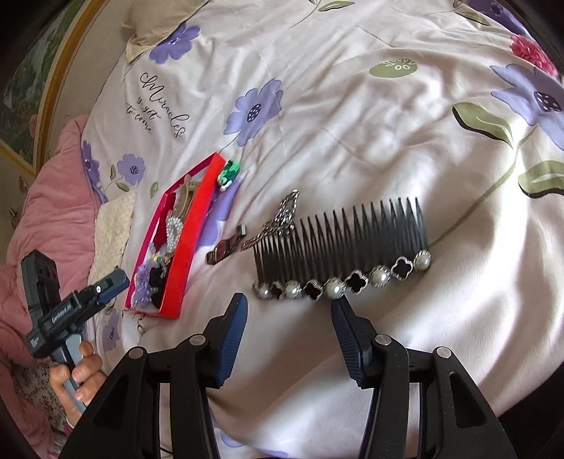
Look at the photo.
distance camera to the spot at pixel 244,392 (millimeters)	125
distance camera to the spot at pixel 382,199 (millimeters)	126
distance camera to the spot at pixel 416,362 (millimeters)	63
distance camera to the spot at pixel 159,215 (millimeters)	441
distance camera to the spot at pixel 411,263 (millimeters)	97
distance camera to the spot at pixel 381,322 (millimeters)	94
